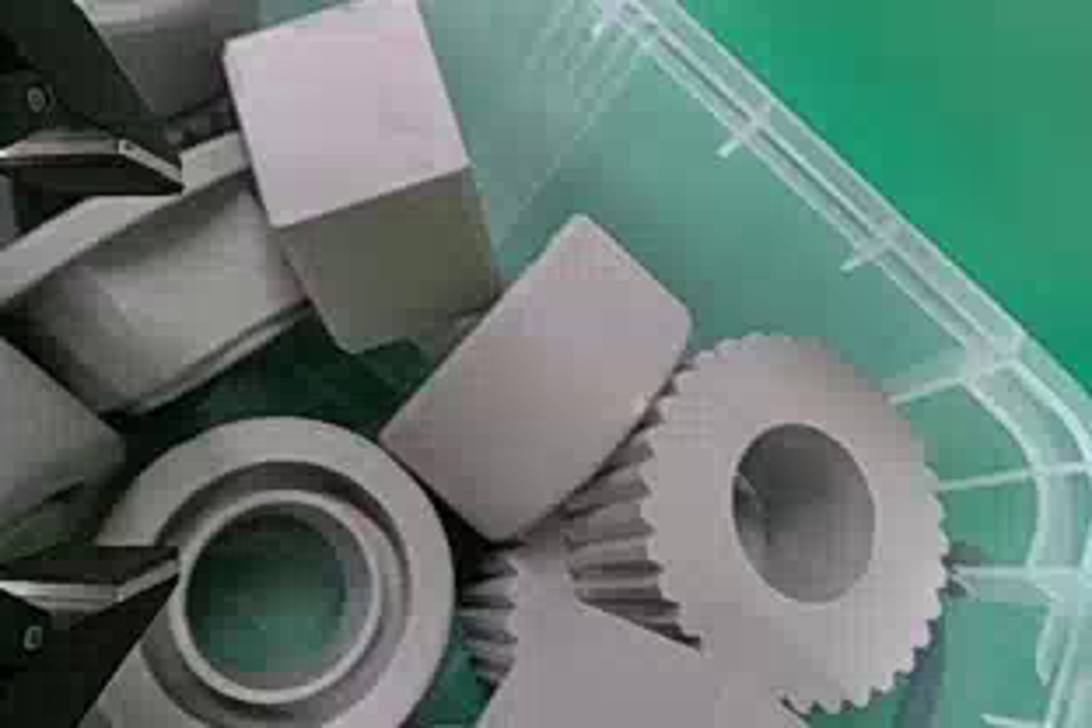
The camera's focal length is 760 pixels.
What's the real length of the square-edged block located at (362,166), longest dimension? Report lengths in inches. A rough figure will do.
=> 3 in.
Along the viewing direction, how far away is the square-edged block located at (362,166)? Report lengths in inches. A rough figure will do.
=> 7 in.
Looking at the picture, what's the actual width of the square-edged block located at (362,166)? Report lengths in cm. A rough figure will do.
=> 5 cm.
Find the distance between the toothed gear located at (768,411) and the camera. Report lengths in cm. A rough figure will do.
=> 21 cm.
